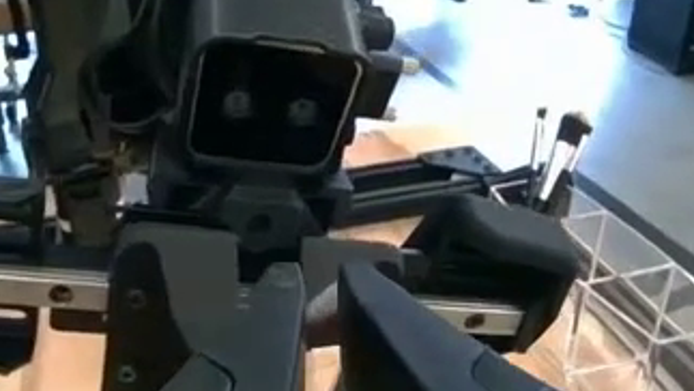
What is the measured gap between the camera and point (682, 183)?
7.853ft

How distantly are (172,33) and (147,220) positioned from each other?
7.9cm

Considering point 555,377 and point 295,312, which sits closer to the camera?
point 295,312

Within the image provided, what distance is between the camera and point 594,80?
318.3 cm

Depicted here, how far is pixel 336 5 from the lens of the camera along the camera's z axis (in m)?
0.197

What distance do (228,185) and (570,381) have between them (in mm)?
347

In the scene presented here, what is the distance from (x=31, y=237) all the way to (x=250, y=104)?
0.071 m

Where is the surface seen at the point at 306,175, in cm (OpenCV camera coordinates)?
(-1.3, -0.6, 21.0)

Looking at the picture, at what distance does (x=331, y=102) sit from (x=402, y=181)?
0.486m

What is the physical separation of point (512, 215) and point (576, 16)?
410.9cm

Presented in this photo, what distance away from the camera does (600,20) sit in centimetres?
386.5

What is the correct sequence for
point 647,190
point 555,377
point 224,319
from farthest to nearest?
1. point 647,190
2. point 555,377
3. point 224,319

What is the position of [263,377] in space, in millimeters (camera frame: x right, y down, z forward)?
(-8, 18, 69)

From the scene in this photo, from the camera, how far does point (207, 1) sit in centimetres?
18.6

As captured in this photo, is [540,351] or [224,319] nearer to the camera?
[224,319]

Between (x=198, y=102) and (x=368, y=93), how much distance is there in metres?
0.051

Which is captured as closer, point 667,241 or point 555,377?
point 555,377

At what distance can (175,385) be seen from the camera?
6.7 cm

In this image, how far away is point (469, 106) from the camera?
2925mm

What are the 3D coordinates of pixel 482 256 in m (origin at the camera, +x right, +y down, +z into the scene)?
(0.041, 0.019, 0.222)

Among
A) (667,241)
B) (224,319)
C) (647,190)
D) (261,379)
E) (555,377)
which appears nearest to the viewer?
(261,379)

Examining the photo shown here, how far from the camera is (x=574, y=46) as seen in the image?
3.599m

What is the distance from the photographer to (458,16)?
407.1 cm
